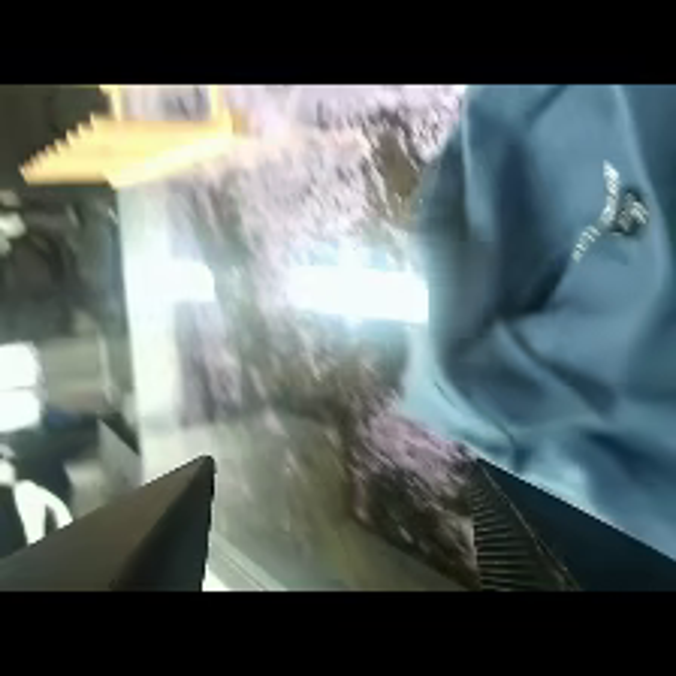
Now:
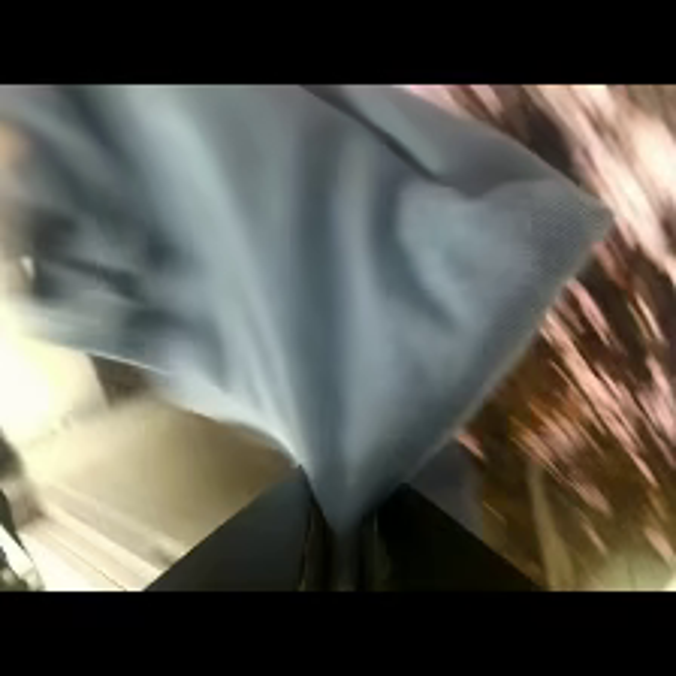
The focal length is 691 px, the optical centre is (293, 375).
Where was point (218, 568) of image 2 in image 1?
on the gripper
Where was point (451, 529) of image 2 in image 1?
on the gripper
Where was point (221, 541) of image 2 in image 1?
on the gripper
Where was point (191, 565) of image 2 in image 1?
on the gripper
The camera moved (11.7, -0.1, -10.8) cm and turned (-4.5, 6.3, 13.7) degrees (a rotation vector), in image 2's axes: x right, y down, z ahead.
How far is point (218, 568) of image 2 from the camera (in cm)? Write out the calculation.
In image 1: it moves with the camera, so can't triangulate
Depth by eye ≈ 10.8 cm
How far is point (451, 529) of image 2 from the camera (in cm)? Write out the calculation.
In image 1: it moves with the camera, so can't triangulate
Depth by eye ≈ 12.5 cm
